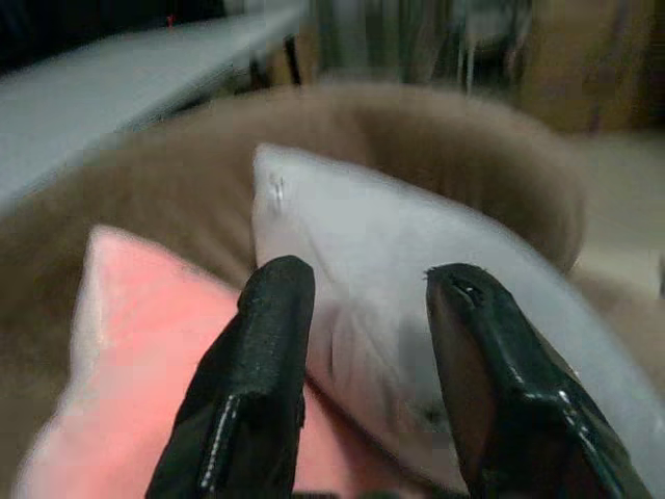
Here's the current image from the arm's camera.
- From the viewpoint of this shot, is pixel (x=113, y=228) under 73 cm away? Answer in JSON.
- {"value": true}
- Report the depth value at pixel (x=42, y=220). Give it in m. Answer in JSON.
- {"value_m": 0.355}
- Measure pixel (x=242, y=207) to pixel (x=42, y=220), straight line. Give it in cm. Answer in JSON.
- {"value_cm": 17.5}
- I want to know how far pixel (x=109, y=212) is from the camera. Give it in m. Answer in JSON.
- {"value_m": 0.378}
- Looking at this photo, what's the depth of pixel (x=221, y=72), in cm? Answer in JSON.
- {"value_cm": 78.8}
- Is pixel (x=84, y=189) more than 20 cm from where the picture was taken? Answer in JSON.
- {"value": true}
